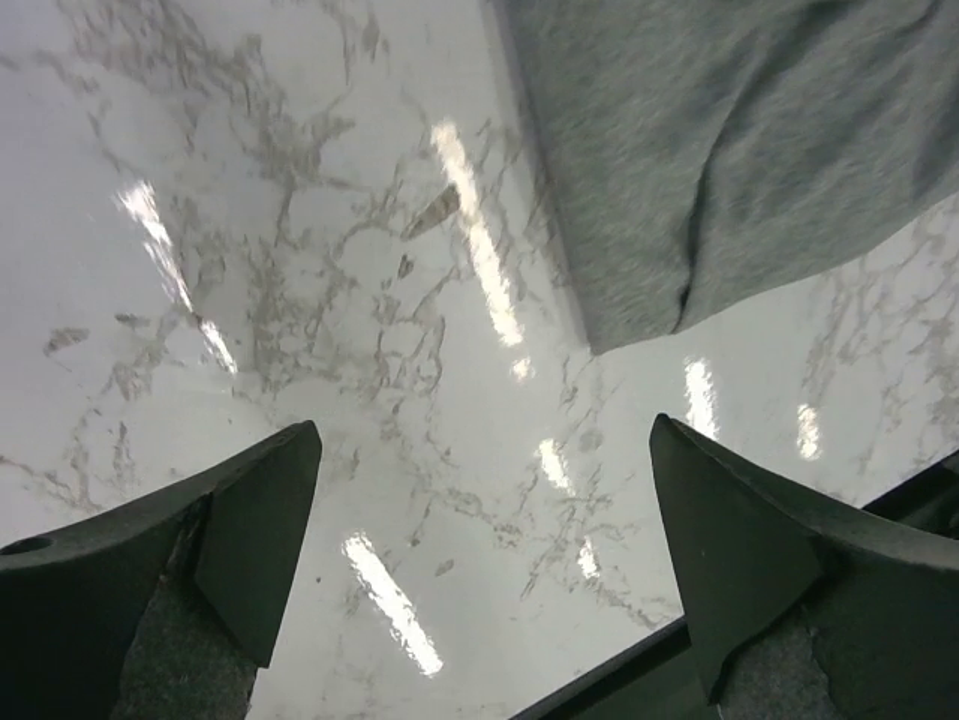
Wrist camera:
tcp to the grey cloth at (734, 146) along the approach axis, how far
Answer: 127 mm.
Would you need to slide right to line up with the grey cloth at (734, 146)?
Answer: yes
